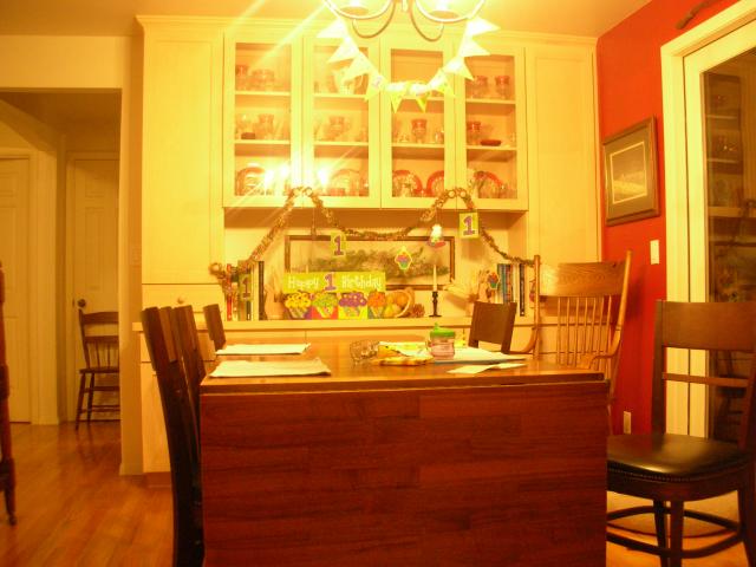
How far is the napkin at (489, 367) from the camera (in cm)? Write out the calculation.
Edge pixels: (449, 371), (524, 366)
True size ≈ 20.2 cm
Size in the image = sqrt((524 - 449)^2 + (371 - 366)^2) = 75 px
Focal length ≈ 760 px
Depth = focal length * true size / size in the image = 760 * 20.2 / 75 = 204.7 cm
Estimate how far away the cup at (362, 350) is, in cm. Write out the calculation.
Edge pixels: (349, 348), (378, 348)
True size ≈ 8.7 cm
Size in the image = 378 - 349 = 29 px
Depth = focal length * true size / size in the image = 760 * 8.7 / 29 = 228.0 cm
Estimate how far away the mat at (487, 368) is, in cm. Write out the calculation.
Edge pixels: (449, 371), (524, 366)
True size ≈ 20.2 cm
Size in the image = sqrt((524 - 449)^2 + (371 - 366)^2) = 75 px
Depth = focal length * true size / size in the image = 760 * 20.2 / 75 = 204.7 cm
